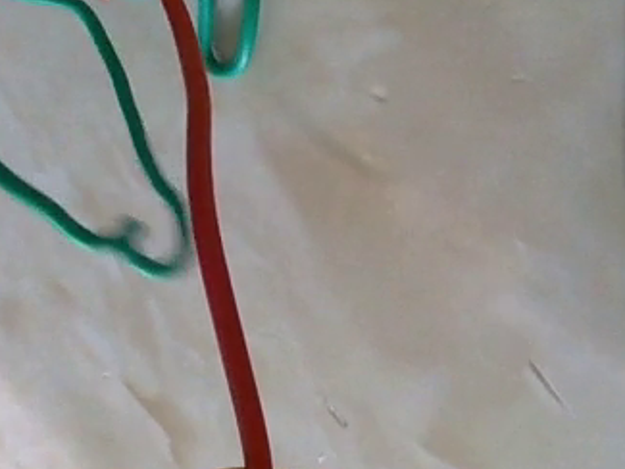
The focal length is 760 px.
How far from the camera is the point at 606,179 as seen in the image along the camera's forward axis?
0.107m

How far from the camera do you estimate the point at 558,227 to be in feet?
0.368

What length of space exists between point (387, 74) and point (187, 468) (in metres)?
0.107

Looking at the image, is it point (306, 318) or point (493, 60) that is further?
point (306, 318)

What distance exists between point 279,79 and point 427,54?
2.9cm

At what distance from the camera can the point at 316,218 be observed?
0.450 ft

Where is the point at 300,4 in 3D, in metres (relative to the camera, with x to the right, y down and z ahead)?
(-0.002, -0.039, 0.127)

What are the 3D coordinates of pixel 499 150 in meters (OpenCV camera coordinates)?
(0.027, -0.012, 0.114)

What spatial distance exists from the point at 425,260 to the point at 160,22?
0.229ft

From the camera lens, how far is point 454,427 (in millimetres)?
132

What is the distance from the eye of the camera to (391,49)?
12.0cm

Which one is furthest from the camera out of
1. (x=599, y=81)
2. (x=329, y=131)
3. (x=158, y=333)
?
(x=158, y=333)

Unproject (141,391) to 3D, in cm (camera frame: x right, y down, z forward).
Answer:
(-4.2, 3.8, 18.1)

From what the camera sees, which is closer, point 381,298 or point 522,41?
point 522,41

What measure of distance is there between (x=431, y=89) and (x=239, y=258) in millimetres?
54

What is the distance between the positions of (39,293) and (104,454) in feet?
0.152

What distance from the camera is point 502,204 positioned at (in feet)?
0.382

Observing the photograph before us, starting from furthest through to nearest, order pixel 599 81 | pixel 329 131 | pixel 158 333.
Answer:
pixel 158 333, pixel 329 131, pixel 599 81

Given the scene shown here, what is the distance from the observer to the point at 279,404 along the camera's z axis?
0.508 ft

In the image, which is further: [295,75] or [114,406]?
[114,406]

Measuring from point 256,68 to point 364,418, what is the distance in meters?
0.068

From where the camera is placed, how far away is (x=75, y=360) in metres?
0.195

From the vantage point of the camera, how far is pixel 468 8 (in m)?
0.111
